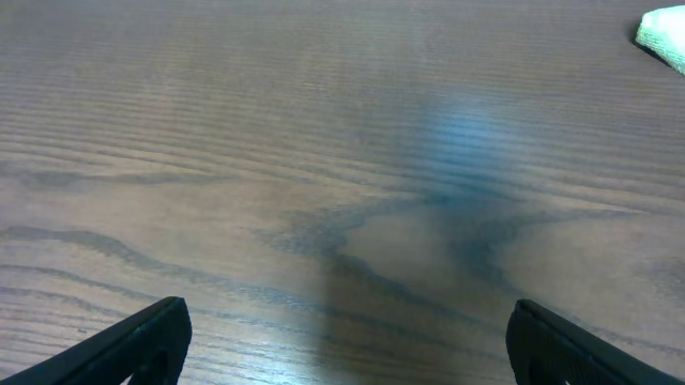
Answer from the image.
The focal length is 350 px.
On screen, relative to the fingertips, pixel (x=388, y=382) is lower.
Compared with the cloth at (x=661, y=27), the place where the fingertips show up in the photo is lower.
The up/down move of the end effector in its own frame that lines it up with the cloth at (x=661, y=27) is 7.0 cm up.
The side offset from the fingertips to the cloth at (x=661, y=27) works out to 21.9 cm to the right.
